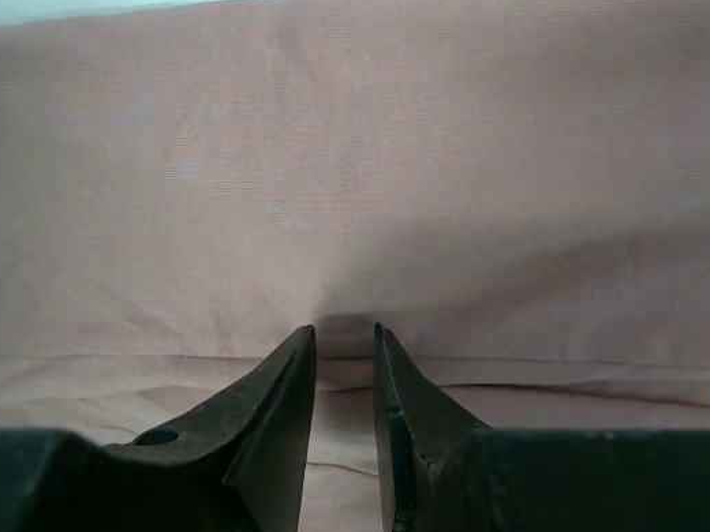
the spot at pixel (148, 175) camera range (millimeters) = 154
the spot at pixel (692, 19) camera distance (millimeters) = 112
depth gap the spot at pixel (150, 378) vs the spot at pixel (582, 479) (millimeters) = 145
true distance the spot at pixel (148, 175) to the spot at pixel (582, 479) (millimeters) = 148
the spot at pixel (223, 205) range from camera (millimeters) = 150
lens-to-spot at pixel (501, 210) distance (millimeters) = 131
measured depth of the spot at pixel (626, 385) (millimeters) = 139
